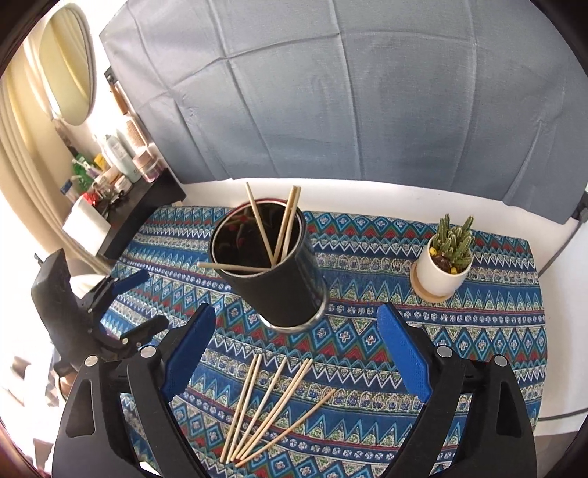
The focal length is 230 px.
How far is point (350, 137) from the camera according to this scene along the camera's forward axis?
1.245ft

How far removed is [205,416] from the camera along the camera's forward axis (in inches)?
10.09

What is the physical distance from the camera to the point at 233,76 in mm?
332

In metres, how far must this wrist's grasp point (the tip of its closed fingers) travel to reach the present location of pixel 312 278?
0.127

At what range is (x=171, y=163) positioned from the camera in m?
0.615

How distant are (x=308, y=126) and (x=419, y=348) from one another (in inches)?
16.38

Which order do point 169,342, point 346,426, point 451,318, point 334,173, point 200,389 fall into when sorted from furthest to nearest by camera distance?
point 334,173, point 200,389, point 451,318, point 346,426, point 169,342

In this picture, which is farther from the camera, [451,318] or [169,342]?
[451,318]

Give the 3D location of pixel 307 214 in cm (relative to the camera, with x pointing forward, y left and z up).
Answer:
(45.2, -2.7, 6.1)

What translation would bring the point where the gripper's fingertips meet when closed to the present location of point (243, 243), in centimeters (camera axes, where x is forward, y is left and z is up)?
(15.3, 6.5, 3.8)

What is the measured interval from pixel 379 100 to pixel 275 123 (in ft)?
0.682

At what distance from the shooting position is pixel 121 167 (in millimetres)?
622

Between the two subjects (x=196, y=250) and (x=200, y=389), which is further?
(x=196, y=250)

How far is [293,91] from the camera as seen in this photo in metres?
0.336

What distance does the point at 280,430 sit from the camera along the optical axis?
0.762ft

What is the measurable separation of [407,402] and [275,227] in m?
0.292

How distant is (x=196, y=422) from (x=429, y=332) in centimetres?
38.2

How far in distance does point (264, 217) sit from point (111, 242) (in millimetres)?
541

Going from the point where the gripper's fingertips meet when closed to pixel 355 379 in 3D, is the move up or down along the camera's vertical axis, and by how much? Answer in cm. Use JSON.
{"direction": "down", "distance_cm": 14.4}

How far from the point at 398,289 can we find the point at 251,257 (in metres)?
0.226

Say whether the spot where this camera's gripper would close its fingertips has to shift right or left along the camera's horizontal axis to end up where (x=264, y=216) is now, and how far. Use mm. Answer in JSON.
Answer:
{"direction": "left", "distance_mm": 36}

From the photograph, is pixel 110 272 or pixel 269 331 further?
pixel 110 272

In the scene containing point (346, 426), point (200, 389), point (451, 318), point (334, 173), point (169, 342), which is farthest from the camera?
point (334, 173)

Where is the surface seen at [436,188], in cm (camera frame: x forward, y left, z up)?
(39.6, -30.0, 11.7)

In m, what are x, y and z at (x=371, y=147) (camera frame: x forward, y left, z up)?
(0.383, -0.147, 0.183)

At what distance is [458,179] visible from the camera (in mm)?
351

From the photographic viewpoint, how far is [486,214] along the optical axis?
0.375 m
